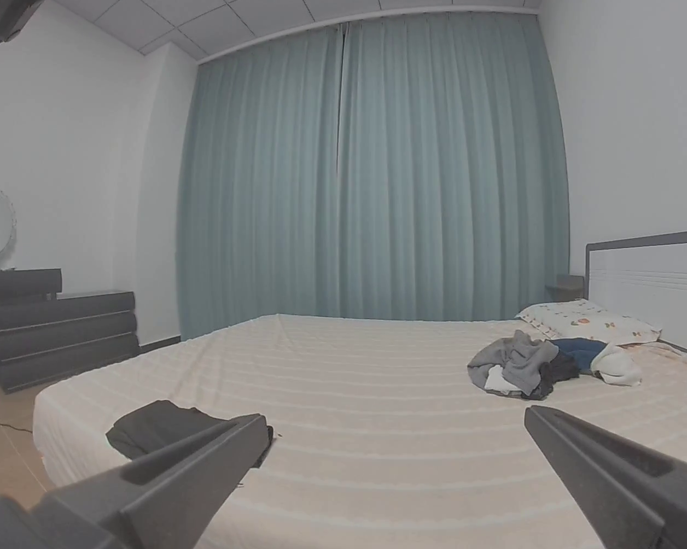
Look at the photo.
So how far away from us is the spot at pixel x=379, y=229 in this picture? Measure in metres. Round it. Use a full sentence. The distance between the lens and the spot at pixel x=379, y=229 is 2.01 metres.
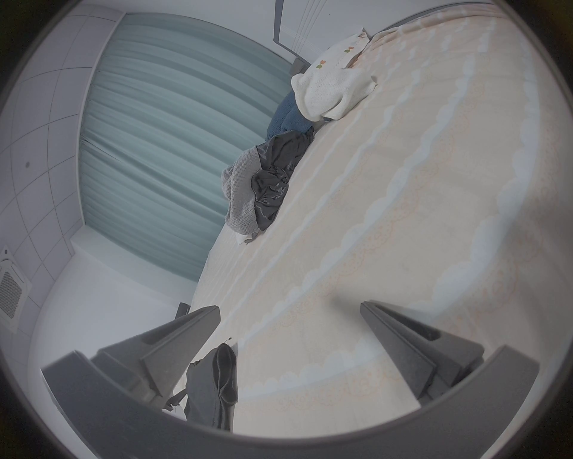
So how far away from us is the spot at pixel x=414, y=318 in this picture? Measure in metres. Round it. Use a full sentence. The distance between the lens and the spot at pixel x=414, y=318 is 0.06 metres.
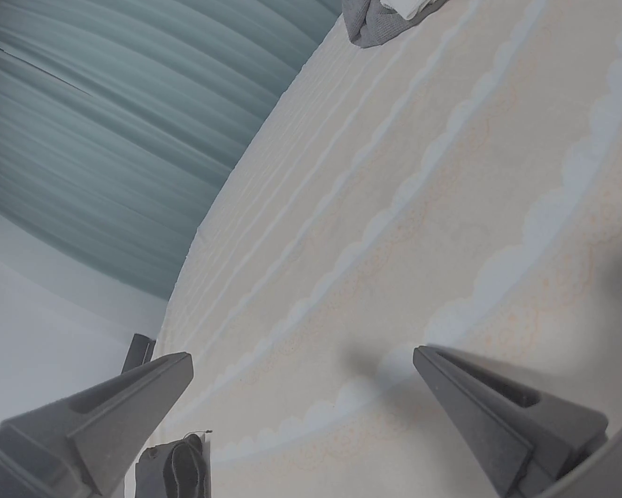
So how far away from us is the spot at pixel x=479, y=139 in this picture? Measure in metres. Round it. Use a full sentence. The distance between the lens and the spot at pixel x=479, y=139 is 0.11 metres.
